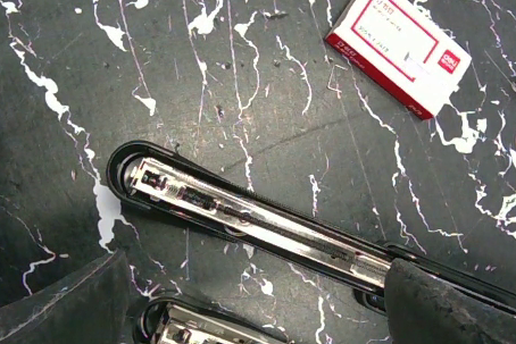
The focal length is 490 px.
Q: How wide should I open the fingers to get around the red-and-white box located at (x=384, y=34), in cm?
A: 4.1 centimetres
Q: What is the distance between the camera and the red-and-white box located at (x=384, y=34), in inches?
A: 9.5 inches
